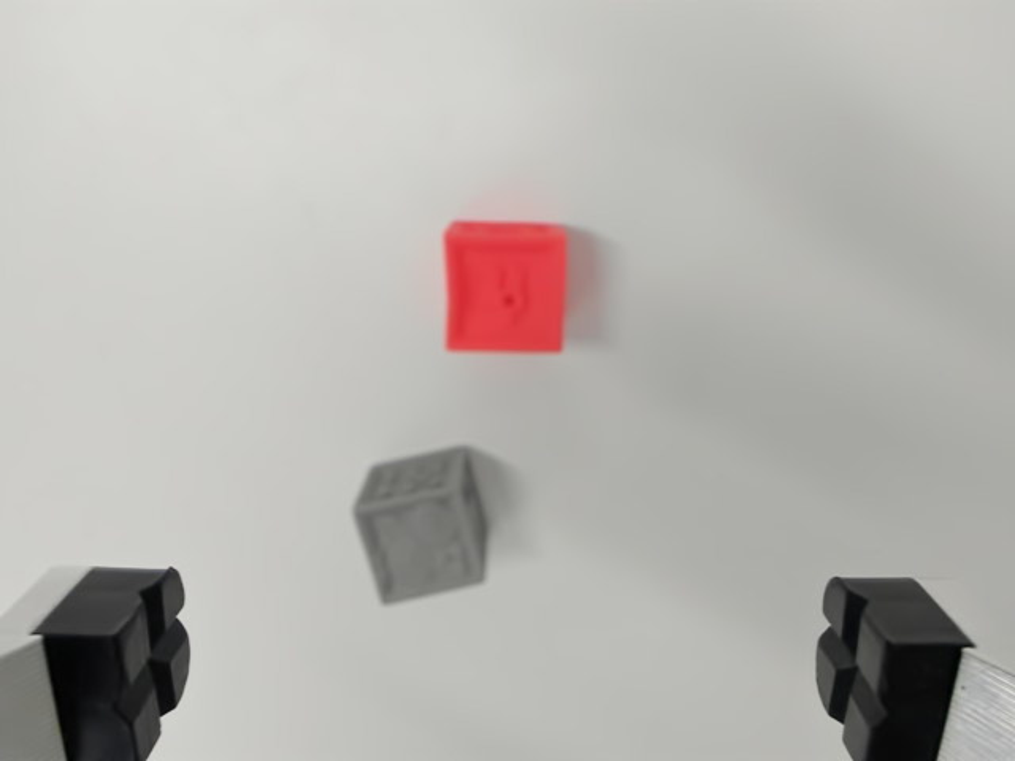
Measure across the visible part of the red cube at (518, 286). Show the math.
True size ~ 5.2 cm
Edges: (448, 286), (565, 286)
Apparent size = 565 - 448 = 117 px
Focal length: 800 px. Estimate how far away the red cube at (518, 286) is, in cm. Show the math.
Distance from the camera = focal length * true size / apparent size = 800 * 5.2 / 117 = 35.6 cm
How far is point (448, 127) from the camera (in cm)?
38.8
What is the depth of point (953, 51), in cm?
37.9
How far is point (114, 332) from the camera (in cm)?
41.5
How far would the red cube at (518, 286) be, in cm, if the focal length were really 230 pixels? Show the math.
Distance from the camera = focal length * true size / apparent size = 230 * 5.2 / 117 = 10.2 cm
